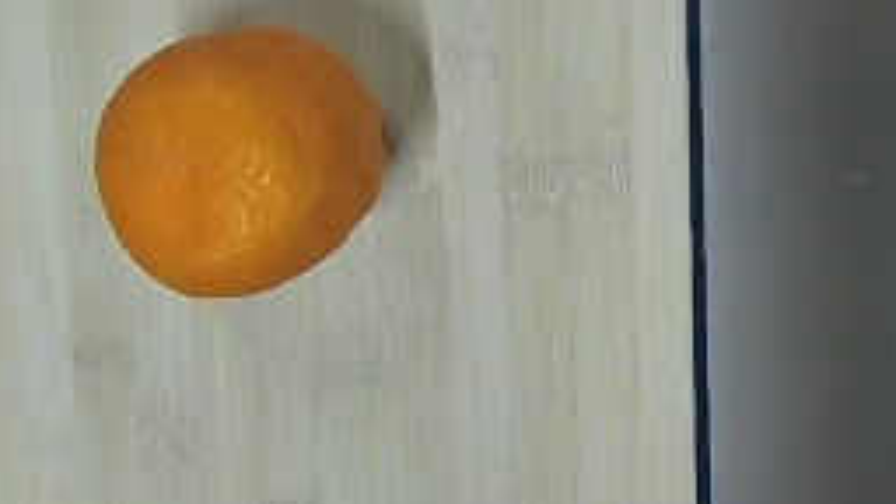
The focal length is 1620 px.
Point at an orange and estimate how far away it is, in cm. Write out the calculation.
Position in the image: (239, 145)
Edges: (96, 162), (383, 162)
Size in the image = 383 - 96 = 287 px
Real size ≈ 7.6 cm
Depth = focal length · real size / size in the image = 1620 · 7.6 / 287 = 42.9 cm
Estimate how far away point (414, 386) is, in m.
0.499
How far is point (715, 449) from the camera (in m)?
0.502
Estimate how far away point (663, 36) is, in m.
0.478
